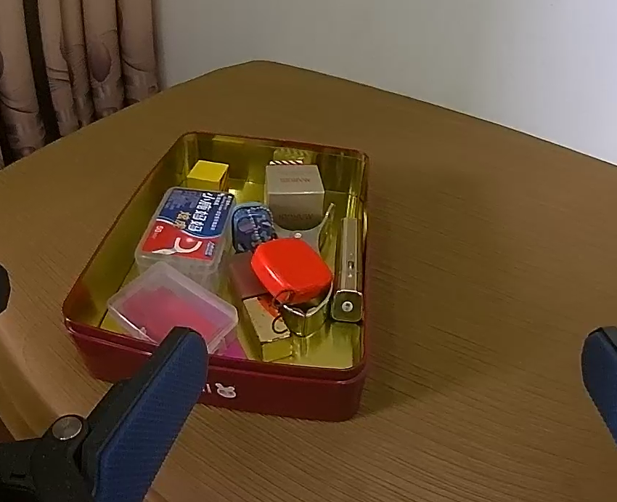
- Quick one: depth of the brown-clothed table @ column 542, row 288? In cm, please. No need to be exact. Just the number.
= 35
- What's the camera depth reading for the point at column 388, row 301? In cm, please. No need to be exact. Just the number.
= 35
- Where along the depth axis is the point at column 485, row 341, counting from the camera? In cm, please. No need to be exact. Just the number.
= 31
- Depth difference? the point at column 461, row 46 vs. the point at column 229, row 258. In cm, please. No need to be exact. Just the number.
= 23
- Would you say the point at column 307, row 336 is behind the point at column 292, row 104, depth-wise, from the camera's view? (Y/N)
= N.
